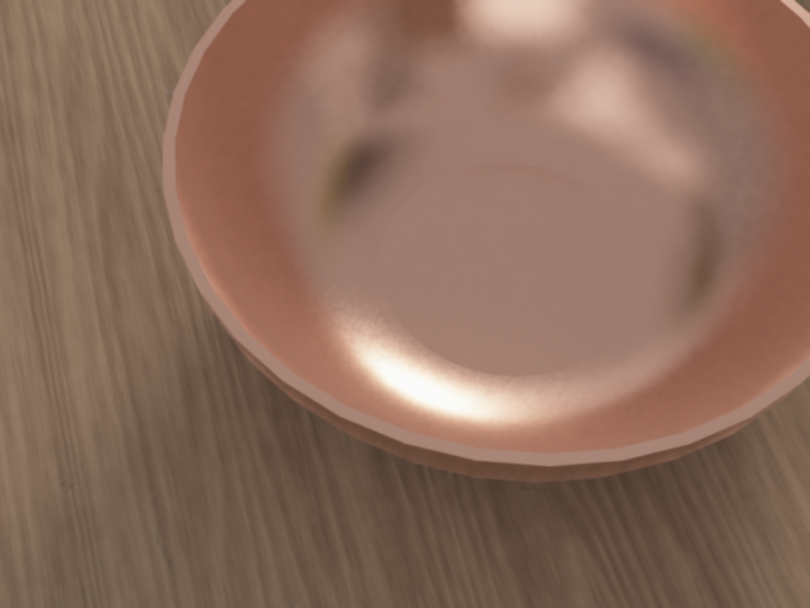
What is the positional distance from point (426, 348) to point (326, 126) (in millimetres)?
73

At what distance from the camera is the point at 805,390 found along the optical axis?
389mm

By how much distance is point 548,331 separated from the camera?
39.3 centimetres

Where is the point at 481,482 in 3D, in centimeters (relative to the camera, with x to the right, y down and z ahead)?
(2.0, 4.6, 37.2)

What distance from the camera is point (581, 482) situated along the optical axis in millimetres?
372

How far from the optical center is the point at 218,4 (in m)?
0.464

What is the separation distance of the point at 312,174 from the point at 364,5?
2.03 inches

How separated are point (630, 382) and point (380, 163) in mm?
99

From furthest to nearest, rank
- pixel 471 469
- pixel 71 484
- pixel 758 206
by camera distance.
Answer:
pixel 758 206
pixel 71 484
pixel 471 469

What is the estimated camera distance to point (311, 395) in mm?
319

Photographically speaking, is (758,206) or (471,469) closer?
(471,469)

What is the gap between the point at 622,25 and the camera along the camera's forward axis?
1.385ft

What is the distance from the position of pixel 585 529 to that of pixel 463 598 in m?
0.036

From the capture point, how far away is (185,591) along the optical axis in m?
0.354

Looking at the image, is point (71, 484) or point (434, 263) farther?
point (434, 263)

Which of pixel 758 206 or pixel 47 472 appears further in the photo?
pixel 758 206

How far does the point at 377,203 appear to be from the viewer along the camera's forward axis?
0.415 metres

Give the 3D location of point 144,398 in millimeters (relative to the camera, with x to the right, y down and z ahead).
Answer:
(-69, 25, 384)

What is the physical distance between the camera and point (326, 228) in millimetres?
406

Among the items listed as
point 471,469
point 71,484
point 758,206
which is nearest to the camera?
point 471,469

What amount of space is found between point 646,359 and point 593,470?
0.075 meters

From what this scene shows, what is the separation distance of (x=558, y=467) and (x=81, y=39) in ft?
0.749

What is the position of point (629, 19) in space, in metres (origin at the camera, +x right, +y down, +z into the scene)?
(0.065, -0.083, 0.421)
